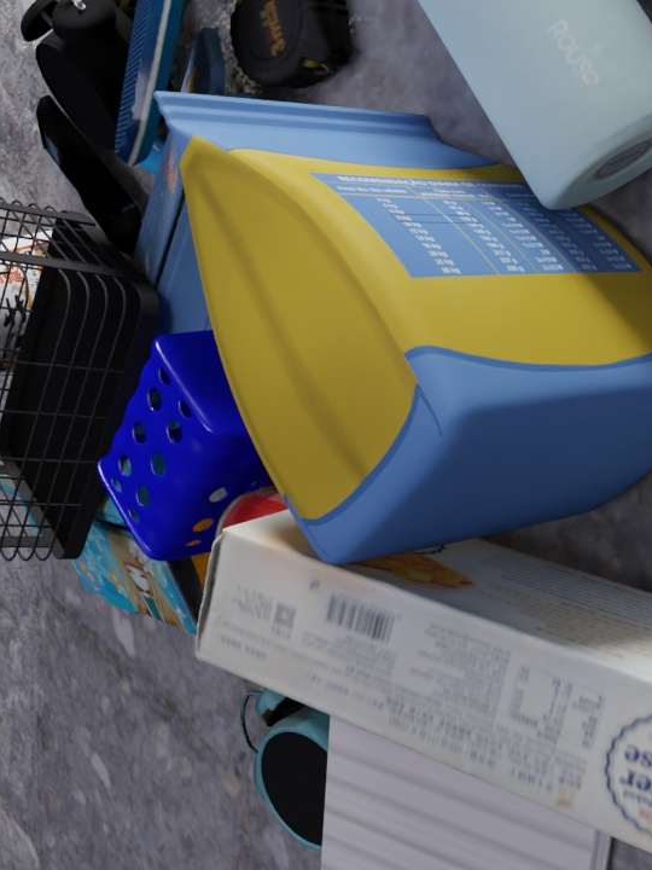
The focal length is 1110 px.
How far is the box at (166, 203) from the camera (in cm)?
67.0
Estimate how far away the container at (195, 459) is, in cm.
66.4
